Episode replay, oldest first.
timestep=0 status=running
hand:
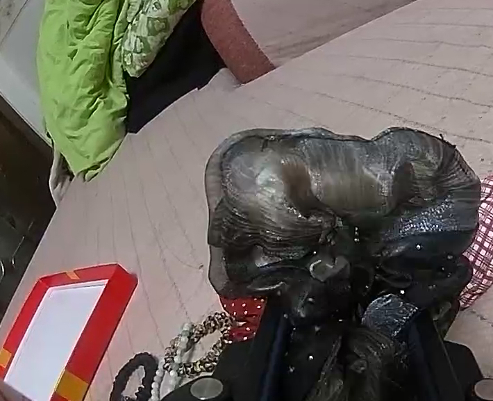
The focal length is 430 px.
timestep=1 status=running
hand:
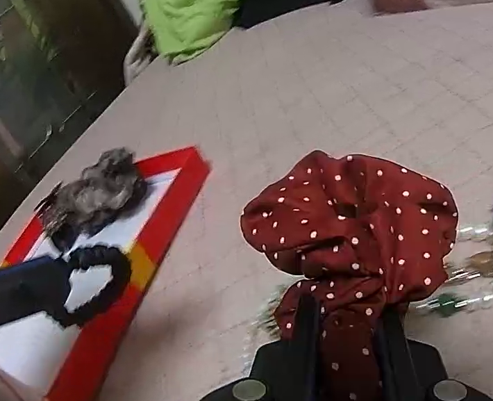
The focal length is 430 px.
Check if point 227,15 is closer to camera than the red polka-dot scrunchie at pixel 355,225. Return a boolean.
False
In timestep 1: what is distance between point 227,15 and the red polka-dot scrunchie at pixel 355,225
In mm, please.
704
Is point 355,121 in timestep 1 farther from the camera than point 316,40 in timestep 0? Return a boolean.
False
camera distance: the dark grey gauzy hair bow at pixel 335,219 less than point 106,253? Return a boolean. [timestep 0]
True
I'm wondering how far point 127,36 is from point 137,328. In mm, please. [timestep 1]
1152
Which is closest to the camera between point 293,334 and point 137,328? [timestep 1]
point 293,334
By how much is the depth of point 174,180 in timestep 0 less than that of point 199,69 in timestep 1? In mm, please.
123
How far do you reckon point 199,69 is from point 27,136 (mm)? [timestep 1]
647
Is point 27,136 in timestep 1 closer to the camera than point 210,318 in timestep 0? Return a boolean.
False
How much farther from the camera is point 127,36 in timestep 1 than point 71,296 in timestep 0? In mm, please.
716
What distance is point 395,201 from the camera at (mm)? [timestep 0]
107
